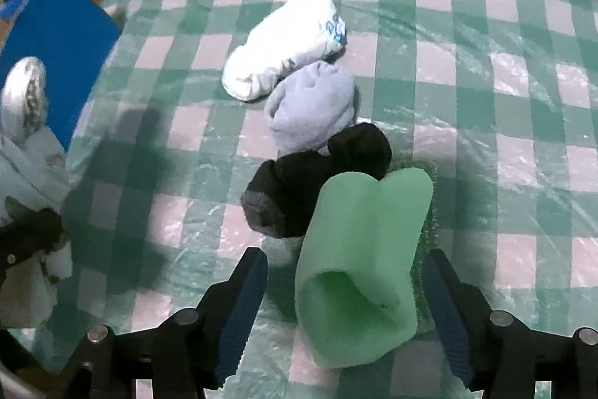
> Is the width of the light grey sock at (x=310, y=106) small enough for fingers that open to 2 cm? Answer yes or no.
No
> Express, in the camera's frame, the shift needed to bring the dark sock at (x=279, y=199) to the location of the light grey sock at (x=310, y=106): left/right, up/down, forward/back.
1.5 cm to the right / 4.9 cm up / 1.0 cm forward
